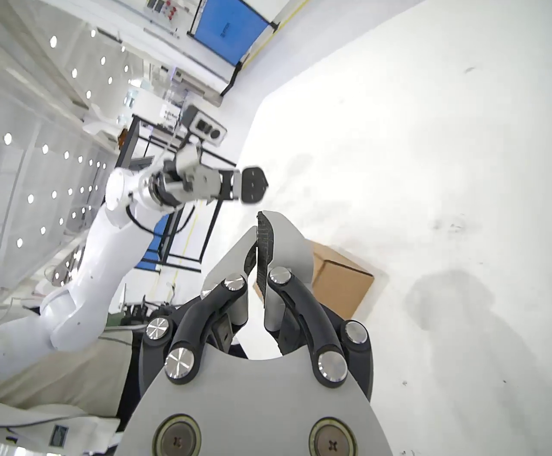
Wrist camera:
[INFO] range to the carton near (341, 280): 19 cm
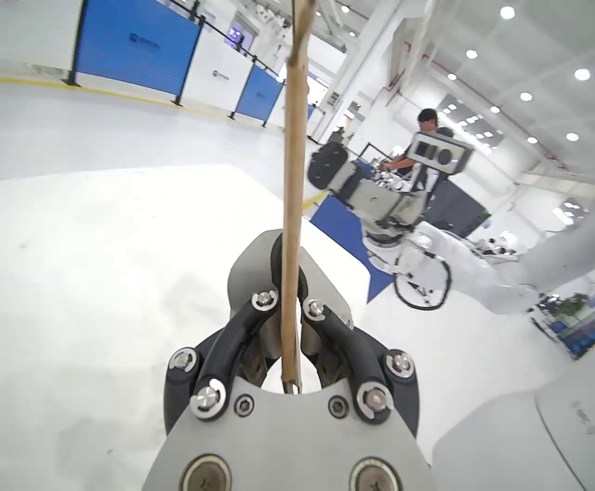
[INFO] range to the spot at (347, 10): 491 cm
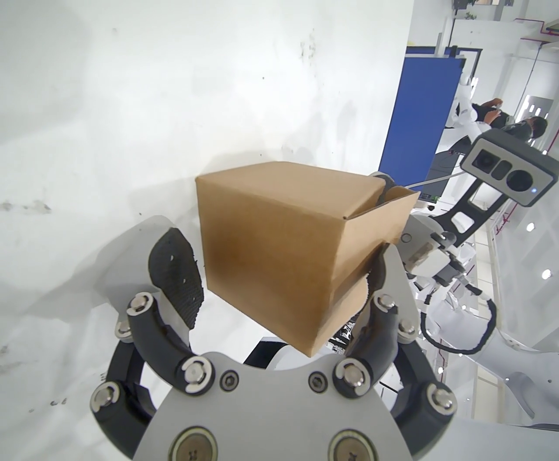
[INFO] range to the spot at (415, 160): 93 cm
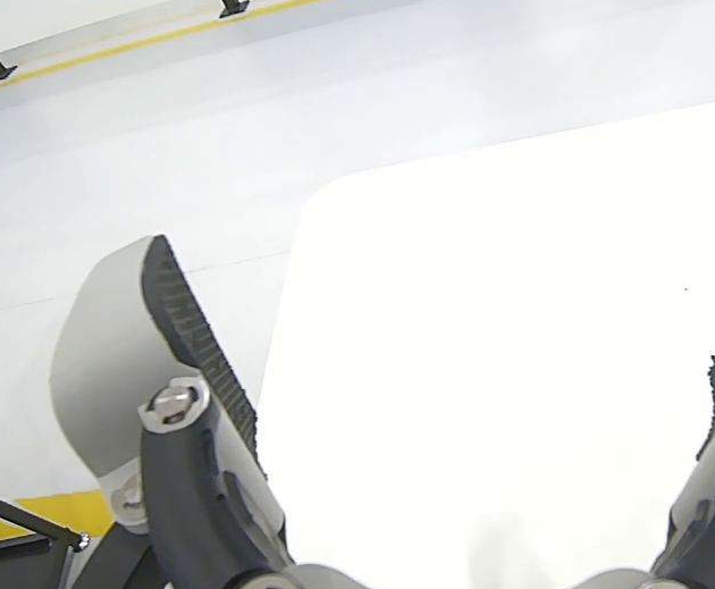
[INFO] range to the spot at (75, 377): 10 cm
